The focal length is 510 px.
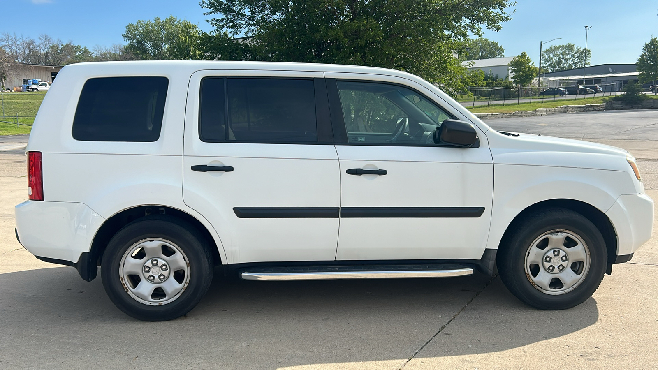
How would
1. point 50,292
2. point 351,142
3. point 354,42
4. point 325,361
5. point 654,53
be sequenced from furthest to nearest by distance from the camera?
point 654,53
point 354,42
point 50,292
point 351,142
point 325,361

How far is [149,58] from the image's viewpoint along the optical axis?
75.7 metres

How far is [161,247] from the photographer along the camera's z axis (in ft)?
12.3

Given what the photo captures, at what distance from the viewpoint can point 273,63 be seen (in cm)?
388

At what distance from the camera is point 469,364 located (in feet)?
10.4

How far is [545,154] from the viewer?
389 centimetres

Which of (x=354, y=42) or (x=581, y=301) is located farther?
(x=354, y=42)

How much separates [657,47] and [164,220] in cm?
6924

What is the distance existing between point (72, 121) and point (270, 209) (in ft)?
5.18

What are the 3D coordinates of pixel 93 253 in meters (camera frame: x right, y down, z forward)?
(-1.75, 0.51, 3.80)

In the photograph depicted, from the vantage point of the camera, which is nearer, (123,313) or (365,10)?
(123,313)

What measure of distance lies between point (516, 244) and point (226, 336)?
226 centimetres

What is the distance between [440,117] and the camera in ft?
13.1

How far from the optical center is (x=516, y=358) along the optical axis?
10.7 ft

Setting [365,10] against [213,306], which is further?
[365,10]

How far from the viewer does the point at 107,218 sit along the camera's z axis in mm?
3662

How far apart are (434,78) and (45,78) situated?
80.4 metres

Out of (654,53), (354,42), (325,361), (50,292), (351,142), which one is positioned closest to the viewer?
(325,361)

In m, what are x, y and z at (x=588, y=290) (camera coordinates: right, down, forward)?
(2.03, 0.83, 3.99)

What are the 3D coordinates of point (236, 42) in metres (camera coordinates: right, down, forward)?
(-2.89, -4.48, 16.00)

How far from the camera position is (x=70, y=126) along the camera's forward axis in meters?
3.71

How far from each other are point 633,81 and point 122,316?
54974 millimetres

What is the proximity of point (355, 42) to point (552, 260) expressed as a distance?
1059cm
